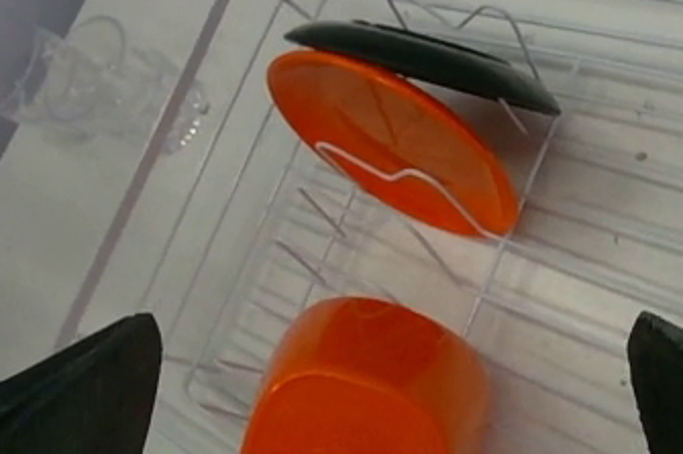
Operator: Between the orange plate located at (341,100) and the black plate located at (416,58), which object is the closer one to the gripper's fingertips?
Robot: The black plate
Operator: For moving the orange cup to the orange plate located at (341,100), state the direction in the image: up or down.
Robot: Up
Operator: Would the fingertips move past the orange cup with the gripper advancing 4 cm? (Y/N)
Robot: N
